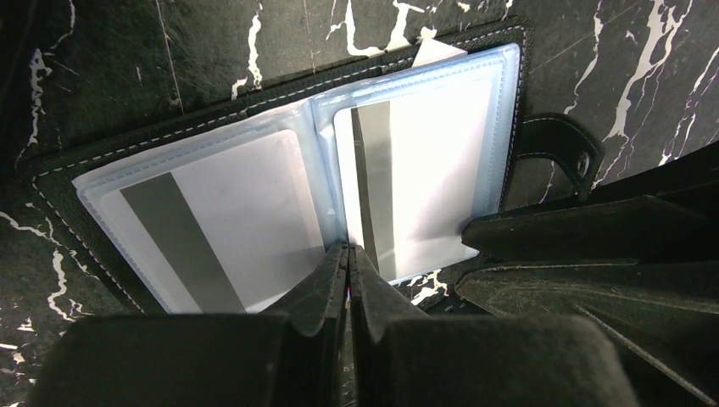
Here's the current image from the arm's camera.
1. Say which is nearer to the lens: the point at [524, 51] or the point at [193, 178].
Pretty sure it's the point at [193, 178].
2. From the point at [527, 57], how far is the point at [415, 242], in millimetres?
My estimate is 83mm.
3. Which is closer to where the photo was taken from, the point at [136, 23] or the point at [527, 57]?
The point at [136, 23] sits closer.
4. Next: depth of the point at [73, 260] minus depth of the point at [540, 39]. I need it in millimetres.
I'd say -22mm.
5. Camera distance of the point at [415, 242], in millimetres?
Maybe 155mm.
